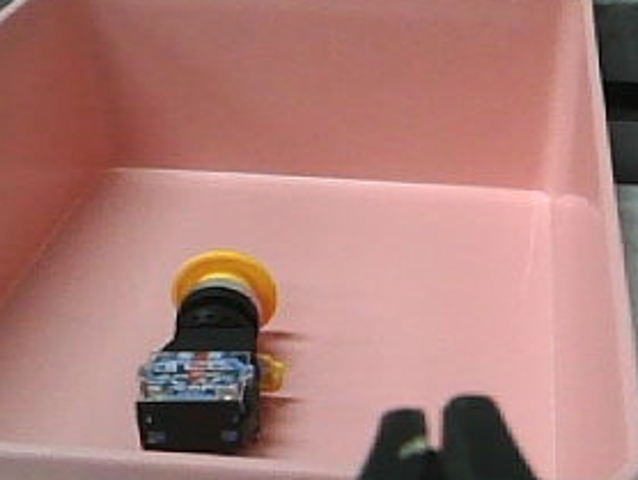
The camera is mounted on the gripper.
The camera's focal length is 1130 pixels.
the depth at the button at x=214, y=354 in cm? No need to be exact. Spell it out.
thirty-seven centimetres
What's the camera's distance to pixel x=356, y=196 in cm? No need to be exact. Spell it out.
fifty-three centimetres
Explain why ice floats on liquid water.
Ice is less dense than liquid water because its molecules are spaced farther apart when frozen.
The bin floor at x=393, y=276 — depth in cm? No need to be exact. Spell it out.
forty-seven centimetres
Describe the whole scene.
A pink plastic bin holds a single black switch component with a round yellow head and a clear-covered terminal section. The dark tips of a gripper poke in at the bottom edge. A grey and black background shows past the bin's right side.
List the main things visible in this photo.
Pink bin, yellow-and-black push-button switch, dark gripper fingers
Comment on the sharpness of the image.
Soft, slightly blurry and low resolution
